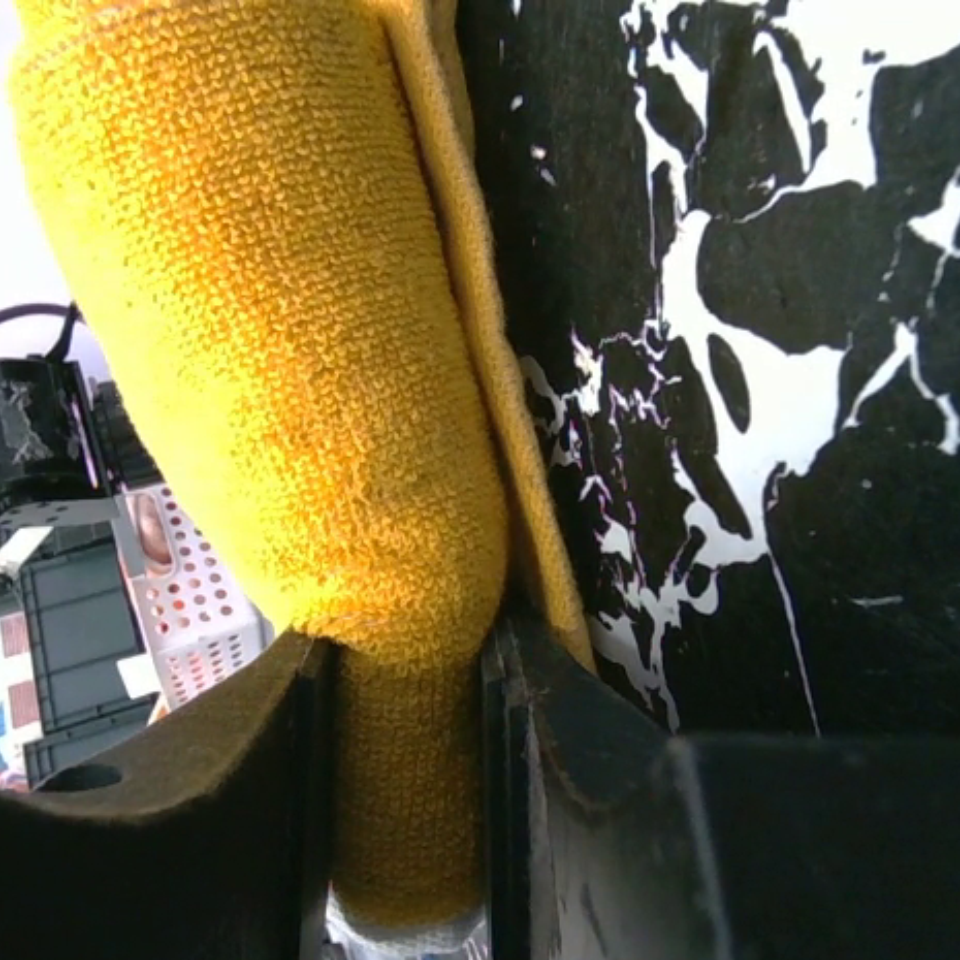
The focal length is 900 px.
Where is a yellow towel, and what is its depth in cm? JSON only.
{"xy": [244, 139], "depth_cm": 9.9}
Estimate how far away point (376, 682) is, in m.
0.12
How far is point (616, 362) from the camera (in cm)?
10.8
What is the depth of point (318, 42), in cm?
10.1
